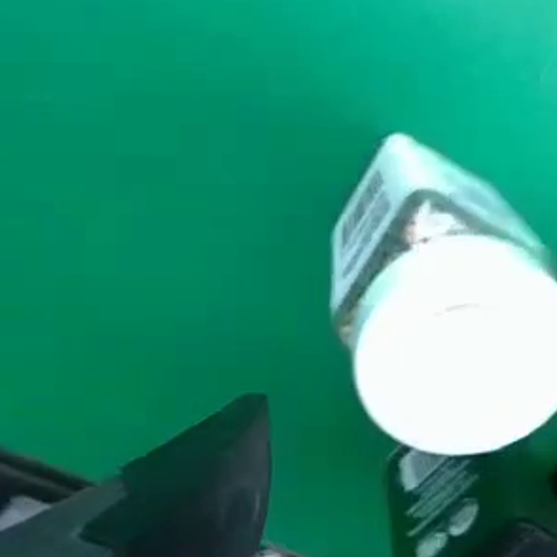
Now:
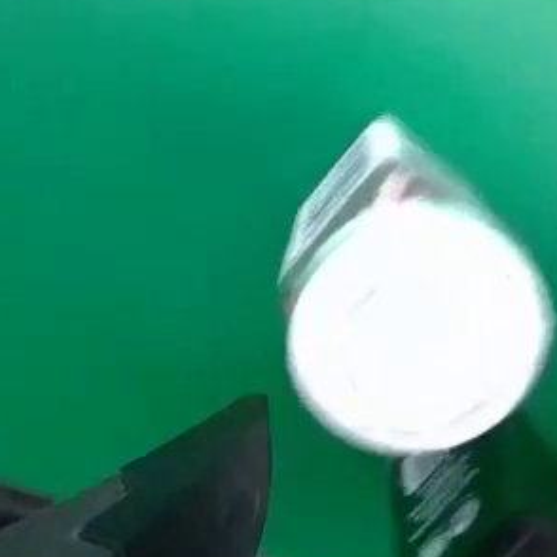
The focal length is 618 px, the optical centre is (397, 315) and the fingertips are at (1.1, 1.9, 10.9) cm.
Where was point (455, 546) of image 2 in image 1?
[453, 545]
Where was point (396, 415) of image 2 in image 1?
[433, 428]
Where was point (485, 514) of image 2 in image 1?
[484, 518]
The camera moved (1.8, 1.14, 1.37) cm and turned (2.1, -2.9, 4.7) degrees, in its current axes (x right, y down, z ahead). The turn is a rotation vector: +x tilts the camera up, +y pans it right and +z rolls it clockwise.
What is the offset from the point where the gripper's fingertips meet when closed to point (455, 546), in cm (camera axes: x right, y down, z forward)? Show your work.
In image 1: (453, 545)
Lens distortion: small
Without the rotation = (453, 545) rotated by (-2.1, 2.9, -4.7) degrees = (506, 566)
Shift in x = 506 - 455 = 51 px
Pixels from centre = 506 - 397 = 109 px
Depth = (focal length · move right - pixels from centre · move ahead) / shift = (618 · 1.8 - 109 · 1.37) / 51 = (1112.4 - 149.33) / 51 = 963.07 / 51 = 18.9 cm
Right of the camera = (x - centre x) · depth / focal length = (455 - 397) · 18.9 / 618 = 1.8 cm
Down from the camera = (y - centre y) · depth / focal length = (546 - 315) · 18.9 / 618 = 7.1 cm
Offset = (right, down, depth) - fingertips = (1.8, 7.1, 18.9) - (1.1, 1.9, 10.9) = (0.7, 5.2, 8.0) cm
Would closing now pinch that exact spot? no
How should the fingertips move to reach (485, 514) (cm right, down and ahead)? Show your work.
In image 1: (484, 518)
Lens distortion: small
Without the rotation = (484, 518) rotated by (-2.1, 2.9, -4.7) degrees = (535, 536)
Shift in x = 535 - 485 = 50 px
Pixels from centre = 535 - 397 = 138 px
Depth = (focal length · move right - pixels from centre · move ahead) / shift = (618 · 1.8 - 138 · 1.37) / 50 = (1112.4 - 189.06) / 50 = 923.34 / 50 = 18.5 cm
Right of the camera = (x - centre x) · depth / focal length = (485 - 397) · 18.5 / 618 = 2.6 cm
Down from the camera = (y - centre y) · depth / focal length = (514 - 315) · 18.5 / 618 = 6.0 cm
Offset = (right, down, depth) - fingertips = (2.6, 6.0, 18.5) - (1.1, 1.9, 10.9) = (1.5, 4.1, 7.6) cm
Would closing now pinch that exact spot? no
